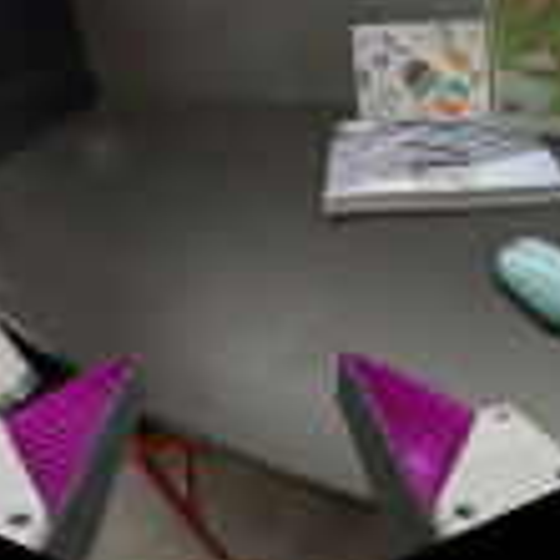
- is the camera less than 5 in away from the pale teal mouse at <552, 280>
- No
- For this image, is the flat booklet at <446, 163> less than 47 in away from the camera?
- Yes
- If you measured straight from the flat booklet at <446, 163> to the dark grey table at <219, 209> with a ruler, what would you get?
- approx 11.2 in
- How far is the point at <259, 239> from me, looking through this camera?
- It's about 18.4 in away.
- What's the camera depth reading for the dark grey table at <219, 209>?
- That's 20.6 in.
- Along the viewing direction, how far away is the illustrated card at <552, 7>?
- Approximately 16.1 in.
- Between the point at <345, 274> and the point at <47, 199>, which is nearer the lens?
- That's the point at <345, 274>.
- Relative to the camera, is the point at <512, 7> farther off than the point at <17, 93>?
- No
